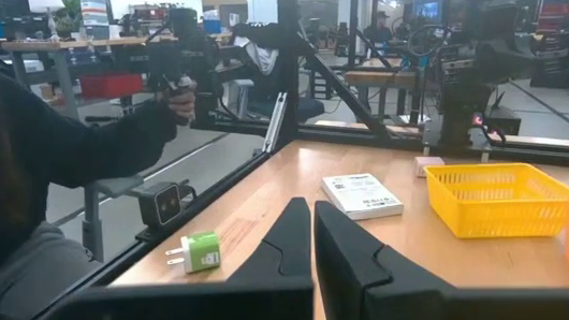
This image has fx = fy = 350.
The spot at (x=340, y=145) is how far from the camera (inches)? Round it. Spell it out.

thirty inches

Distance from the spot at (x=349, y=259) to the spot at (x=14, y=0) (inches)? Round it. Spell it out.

one hundred forty-one inches

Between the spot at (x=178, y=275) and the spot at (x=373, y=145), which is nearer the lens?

the spot at (x=178, y=275)

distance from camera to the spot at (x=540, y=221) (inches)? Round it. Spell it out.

sixteen inches

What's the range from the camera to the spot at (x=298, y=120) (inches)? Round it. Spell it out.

thirty-two inches

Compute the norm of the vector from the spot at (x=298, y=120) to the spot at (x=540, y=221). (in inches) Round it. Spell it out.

twenty-one inches

